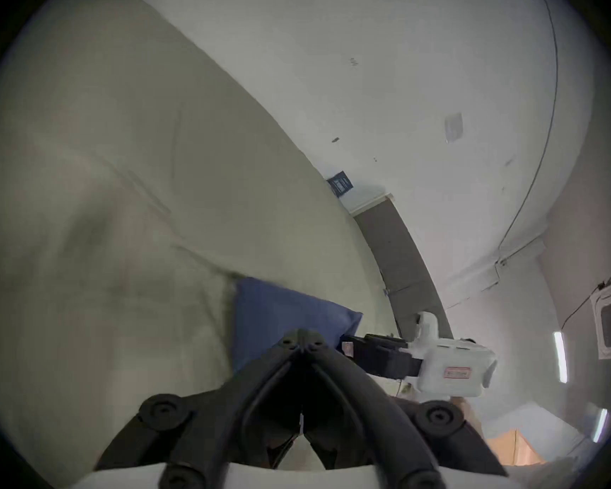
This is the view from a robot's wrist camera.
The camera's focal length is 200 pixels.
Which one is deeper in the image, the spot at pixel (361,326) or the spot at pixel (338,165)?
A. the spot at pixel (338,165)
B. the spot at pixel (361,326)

A

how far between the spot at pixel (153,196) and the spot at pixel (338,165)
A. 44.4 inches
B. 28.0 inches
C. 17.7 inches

A

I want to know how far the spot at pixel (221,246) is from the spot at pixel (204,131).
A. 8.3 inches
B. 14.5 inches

A

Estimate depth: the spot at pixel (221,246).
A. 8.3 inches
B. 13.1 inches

A

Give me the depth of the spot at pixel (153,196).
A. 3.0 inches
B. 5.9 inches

B

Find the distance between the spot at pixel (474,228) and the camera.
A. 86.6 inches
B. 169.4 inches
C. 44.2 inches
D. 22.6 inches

A

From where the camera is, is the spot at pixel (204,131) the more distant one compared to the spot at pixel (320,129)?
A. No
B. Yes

A

